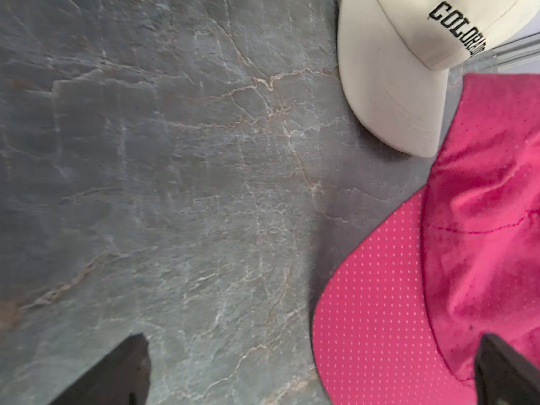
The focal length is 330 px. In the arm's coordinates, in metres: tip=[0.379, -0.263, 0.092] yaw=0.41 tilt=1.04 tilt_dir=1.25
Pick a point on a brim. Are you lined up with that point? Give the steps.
Brim: pixel (396, 393)
Spot straight below the gripper: (179, 319)
Gap right in the image ≈ 0.112 m
Gap up in the image ≈ -0.048 m
Image right, in the arm's axes = (cos(yaw), sin(yaw)) = (cos(0.41), sin(0.41)) = (0.917, 0.399)
Image up, in the arm's axes = (-sin(yaw), cos(yaw)) = (-0.399, 0.917)
Move = gap right × image right + gap up × image up = 0.112 × (0.917, 0.399) + (-0.048) × (-0.399, 0.917) = (0.122, 0.001) m
New position = tip + move = (0.379, -0.263) + (0.122, 0.001) = (0.501, -0.262) m
Length of the move = √(0.122² + 0.001²) = 0.122 m
Lined up (within 0.02 m)? 0.122 ≥ 0.02, so no
